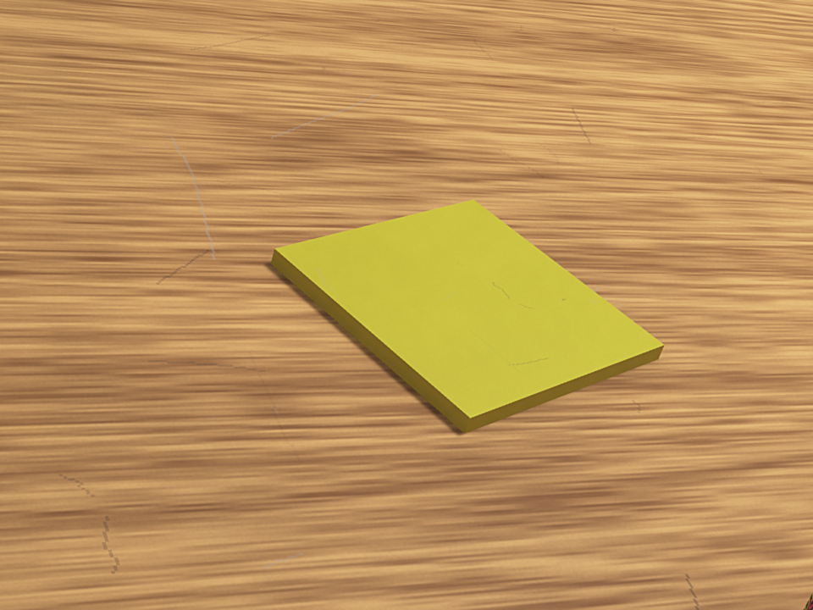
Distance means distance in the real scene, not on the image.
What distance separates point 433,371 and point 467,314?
28 millimetres

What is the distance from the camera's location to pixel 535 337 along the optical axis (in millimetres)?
387

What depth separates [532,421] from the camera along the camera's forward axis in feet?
1.202

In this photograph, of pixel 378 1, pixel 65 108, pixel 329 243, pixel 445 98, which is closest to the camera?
pixel 329 243

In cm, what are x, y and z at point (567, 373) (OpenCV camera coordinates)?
(3.7, 1.6, 37.8)

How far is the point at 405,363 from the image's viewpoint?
1.198 ft

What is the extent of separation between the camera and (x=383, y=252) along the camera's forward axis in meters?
0.401

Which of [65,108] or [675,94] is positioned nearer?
[65,108]

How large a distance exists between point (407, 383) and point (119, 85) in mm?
136

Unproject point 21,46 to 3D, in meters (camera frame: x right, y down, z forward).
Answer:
(-0.105, -0.071, 0.450)

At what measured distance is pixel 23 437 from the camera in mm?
318

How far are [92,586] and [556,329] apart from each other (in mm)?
144

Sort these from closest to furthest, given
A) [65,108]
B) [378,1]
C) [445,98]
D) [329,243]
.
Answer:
1. [329,243]
2. [65,108]
3. [445,98]
4. [378,1]

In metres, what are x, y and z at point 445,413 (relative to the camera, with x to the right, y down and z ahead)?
(0.008, 0.024, 0.359)

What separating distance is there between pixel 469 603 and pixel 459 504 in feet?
0.094

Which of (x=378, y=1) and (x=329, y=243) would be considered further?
(x=378, y=1)

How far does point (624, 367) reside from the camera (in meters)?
0.392

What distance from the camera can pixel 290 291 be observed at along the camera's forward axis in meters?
0.384

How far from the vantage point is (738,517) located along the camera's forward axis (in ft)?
1.171

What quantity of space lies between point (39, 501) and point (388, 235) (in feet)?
0.438

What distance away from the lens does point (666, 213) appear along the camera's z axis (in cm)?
46.8

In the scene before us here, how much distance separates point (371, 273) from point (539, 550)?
91 mm
